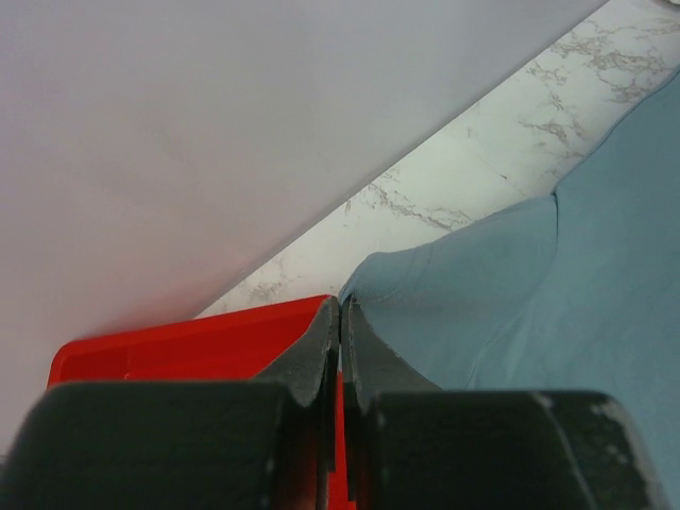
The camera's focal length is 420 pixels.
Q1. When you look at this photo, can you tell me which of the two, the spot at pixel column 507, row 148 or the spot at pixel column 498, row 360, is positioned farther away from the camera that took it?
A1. The spot at pixel column 507, row 148.

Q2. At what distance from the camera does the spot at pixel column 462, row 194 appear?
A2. 414 mm.

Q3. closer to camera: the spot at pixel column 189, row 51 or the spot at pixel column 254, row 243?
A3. The spot at pixel column 189, row 51.

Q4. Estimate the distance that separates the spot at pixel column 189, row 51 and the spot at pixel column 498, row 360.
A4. 311 mm.

